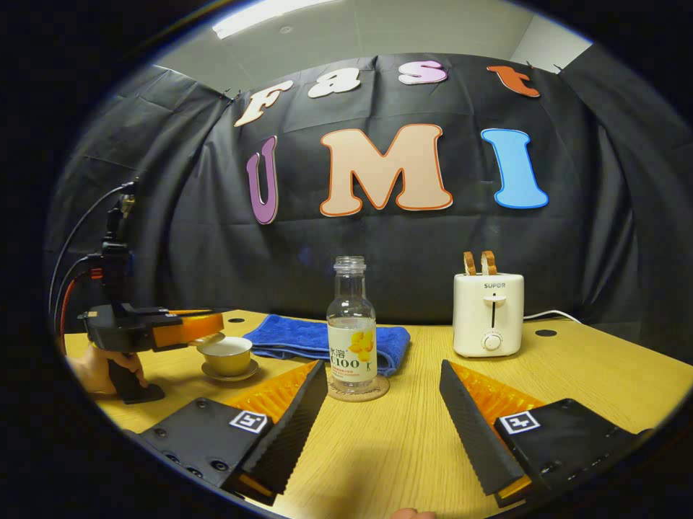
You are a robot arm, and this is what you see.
From the camera's viewpoint, is point [214, 246] closer in than the round cork coaster at pixel [359, 391]? True or false?
False
I want to know how far point [261, 236] is from the camera. Give it in millimetres.
781 mm
Tell me the distance from the camera to point [446, 305]. Give it in millimetres.
568 mm
Checking: how far is the round cork coaster at pixel [359, 391] from point [261, 236], in millimetres?
674 mm
What depth would a depth sensor at the camera report for point [388, 295], in millimetres?
625 mm
I'm trying to tell which is farther from the camera, point [434, 188] or point [364, 130].
Point [364, 130]
